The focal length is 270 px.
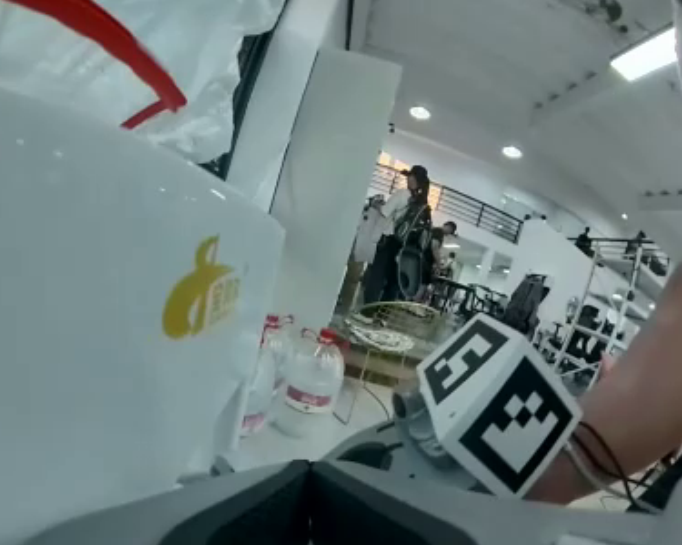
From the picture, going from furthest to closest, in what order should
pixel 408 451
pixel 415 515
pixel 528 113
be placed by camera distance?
pixel 528 113 → pixel 408 451 → pixel 415 515

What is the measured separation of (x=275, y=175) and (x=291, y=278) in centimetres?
51.0

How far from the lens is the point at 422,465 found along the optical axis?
0.128 meters

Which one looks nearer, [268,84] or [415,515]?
[415,515]

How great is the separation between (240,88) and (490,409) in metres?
1.590

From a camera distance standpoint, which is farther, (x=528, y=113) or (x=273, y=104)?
(x=528, y=113)

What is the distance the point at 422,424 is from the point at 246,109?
1.521 meters

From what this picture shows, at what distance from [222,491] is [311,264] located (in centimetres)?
130.4

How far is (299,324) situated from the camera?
4.486ft

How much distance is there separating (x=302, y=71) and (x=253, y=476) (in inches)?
64.04

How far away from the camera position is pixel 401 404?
16.1 centimetres

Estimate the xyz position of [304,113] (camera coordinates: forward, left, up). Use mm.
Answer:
(1305, 161, 792)

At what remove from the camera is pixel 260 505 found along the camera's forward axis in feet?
0.197

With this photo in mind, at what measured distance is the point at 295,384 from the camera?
115.4cm

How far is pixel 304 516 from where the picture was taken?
7.9cm

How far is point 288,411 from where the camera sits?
3.820 ft

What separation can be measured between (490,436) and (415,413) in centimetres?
5.9

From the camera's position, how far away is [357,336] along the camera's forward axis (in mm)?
1548

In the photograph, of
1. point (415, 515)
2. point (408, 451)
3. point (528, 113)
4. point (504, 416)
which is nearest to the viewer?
point (415, 515)

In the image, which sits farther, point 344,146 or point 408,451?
point 344,146

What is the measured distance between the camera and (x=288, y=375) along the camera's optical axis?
3.869ft

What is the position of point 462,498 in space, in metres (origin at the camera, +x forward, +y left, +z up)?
(0.059, -0.037, -0.061)

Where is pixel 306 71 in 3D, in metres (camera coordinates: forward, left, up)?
(1.276, 0.146, 1.021)
